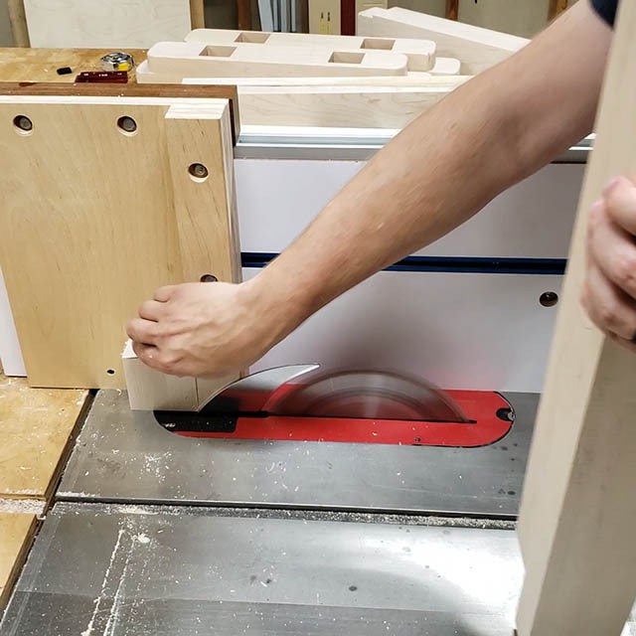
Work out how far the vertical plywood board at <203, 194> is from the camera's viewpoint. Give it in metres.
1.149 m
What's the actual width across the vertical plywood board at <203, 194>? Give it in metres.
0.060 m
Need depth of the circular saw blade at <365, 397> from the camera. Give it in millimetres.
1269 mm
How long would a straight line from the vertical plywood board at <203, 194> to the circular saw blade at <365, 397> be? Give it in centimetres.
30.3 cm
